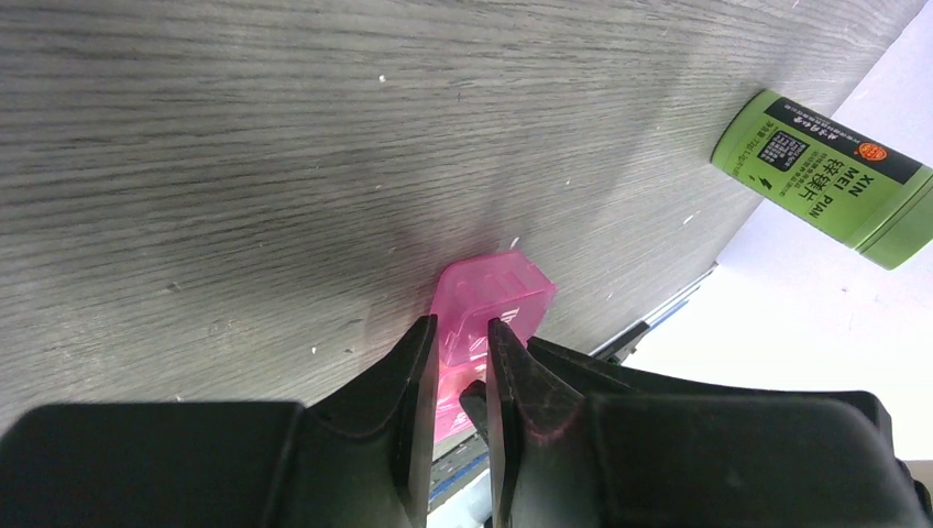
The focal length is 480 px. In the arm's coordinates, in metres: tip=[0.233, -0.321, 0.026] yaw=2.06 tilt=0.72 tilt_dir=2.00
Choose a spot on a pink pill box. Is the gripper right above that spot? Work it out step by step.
Pink pill box: pixel (494, 285)
Where the gripper would land: (438, 305)
Error right in the image ≈ 0.013 m
Error up in the image ≈ 0.012 m
Image right, in the arm's axes = (cos(yaw), sin(yaw)) = (cos(2.06), sin(2.06)) = (-0.470, 0.883)
Image up, in the arm's axes = (-sin(yaw), cos(yaw)) = (-0.883, -0.470)
Move = error right · image right + error up · image up = 0.013 · (-0.470, 0.883) + 0.012 · (-0.883, -0.470) = (-0.017, 0.006) m
Goal = tip + move = (0.233, -0.321) + (-0.017, 0.006) = (0.216, -0.315) m
Length of the move = √((-0.017)² + 0.006²) = 0.018 m
Lined up (within 0.02 m)? 0.018 < 0.02, so yes
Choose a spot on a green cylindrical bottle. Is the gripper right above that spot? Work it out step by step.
Green cylindrical bottle: pixel (827, 173)
Where the gripper would land: (438, 305)
Error right in the image ≈ 0.202 m
Error up in the image ≈ -0.024 m (measured parallel to the ground, though from here the point appears above the landing spot)
Image right, in the arm's axes = (cos(yaw), sin(yaw)) = (cos(2.06), sin(2.06)) = (-0.470, 0.883)
Image up, in the arm's axes = (-sin(yaw), cos(yaw)) = (-0.883, -0.470)
Move = error right · image right + error up · image up = 0.202 · (-0.470, 0.883) + (-0.024) · (-0.883, -0.470) = (-0.074, 0.190) m
Goal = tip + move = (0.233, -0.321) + (-0.074, 0.190) = (0.159, -0.131) m
Length of the move = √((-0.074)² + 0.190²) = 0.204 m
Lined up (within 0.02 m)? 0.204 ≥ 0.02, so no
